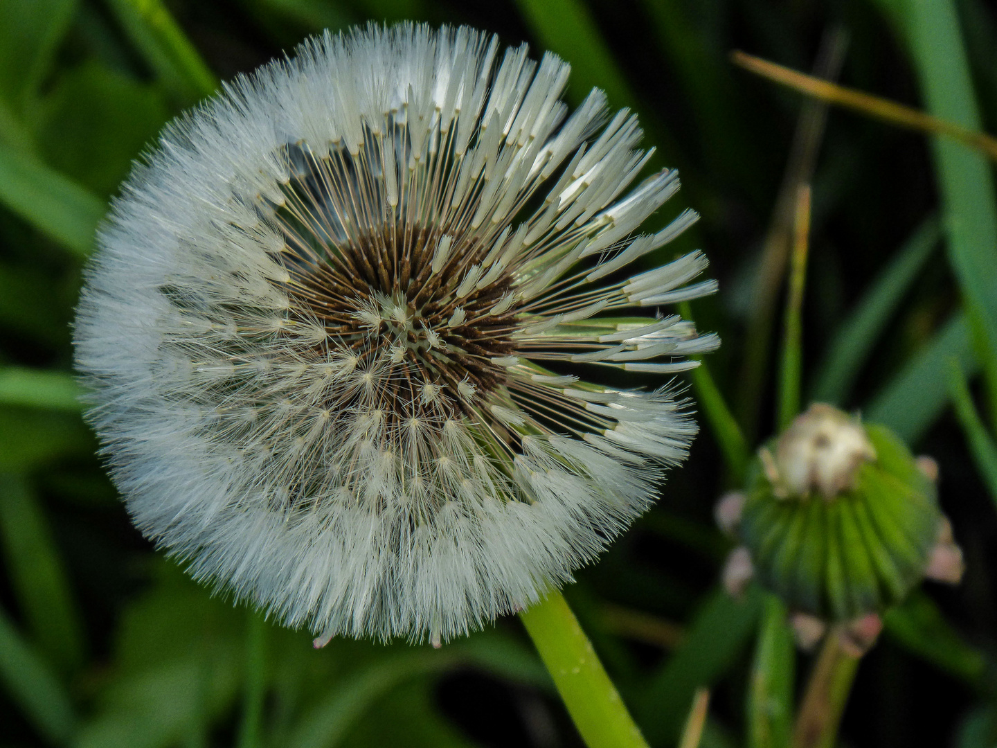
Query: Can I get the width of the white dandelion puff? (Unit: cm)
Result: ~4.4 centimeters
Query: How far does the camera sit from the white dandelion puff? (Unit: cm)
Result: ~9.8 centimeters
